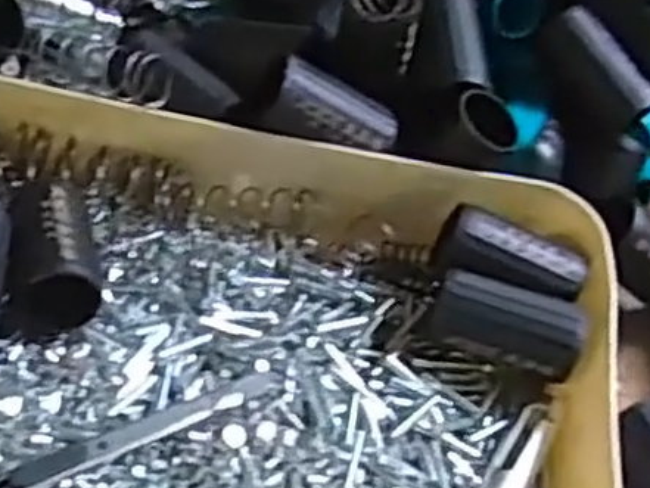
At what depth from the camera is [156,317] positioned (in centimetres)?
41.3

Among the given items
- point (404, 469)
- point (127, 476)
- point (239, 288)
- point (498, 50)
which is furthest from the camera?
point (498, 50)

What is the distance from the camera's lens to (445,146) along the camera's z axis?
17.86 inches

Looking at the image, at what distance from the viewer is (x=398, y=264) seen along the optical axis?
472 millimetres

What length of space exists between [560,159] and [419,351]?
0.12 metres

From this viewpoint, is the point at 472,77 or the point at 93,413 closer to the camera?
the point at 93,413

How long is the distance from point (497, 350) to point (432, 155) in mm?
93

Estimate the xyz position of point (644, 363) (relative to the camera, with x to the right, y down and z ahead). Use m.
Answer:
(0.150, 0.056, 0.479)

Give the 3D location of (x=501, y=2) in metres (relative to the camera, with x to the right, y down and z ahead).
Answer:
(0.090, -0.123, 0.519)

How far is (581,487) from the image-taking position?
15.31 inches

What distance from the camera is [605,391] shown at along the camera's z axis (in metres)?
0.40

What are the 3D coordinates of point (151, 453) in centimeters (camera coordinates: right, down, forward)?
(-6.4, 7.8, 36.6)

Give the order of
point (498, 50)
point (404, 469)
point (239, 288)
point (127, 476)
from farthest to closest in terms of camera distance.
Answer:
1. point (498, 50)
2. point (239, 288)
3. point (404, 469)
4. point (127, 476)

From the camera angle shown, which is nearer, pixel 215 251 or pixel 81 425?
pixel 81 425

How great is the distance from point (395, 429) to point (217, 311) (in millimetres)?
89

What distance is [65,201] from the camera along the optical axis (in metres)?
0.41

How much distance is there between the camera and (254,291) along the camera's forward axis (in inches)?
17.32

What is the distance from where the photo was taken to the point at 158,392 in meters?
0.38

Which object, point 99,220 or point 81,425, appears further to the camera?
point 99,220

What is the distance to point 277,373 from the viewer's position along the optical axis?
39.8 centimetres

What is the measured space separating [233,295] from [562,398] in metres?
0.14

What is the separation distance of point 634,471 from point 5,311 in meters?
0.27

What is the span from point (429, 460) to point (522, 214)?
0.13m
